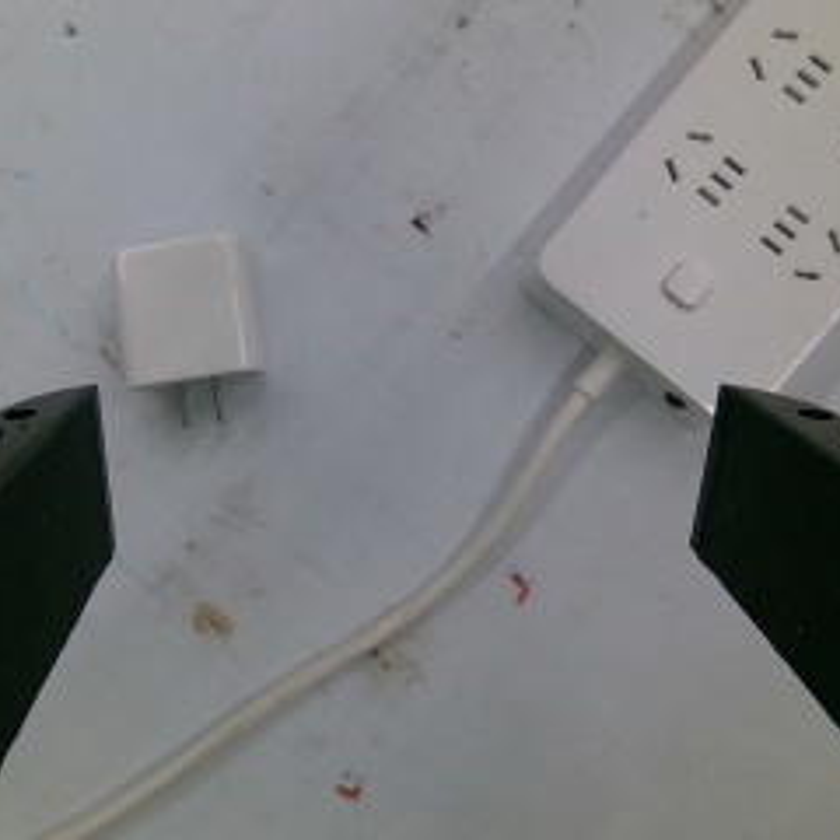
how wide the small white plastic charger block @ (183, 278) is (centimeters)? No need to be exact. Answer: 5 cm
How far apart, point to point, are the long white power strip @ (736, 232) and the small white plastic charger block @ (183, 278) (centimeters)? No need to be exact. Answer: 18 cm
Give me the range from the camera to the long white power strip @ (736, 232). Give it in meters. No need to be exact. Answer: 0.24 m
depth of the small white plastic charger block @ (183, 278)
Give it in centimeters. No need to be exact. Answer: 26 cm
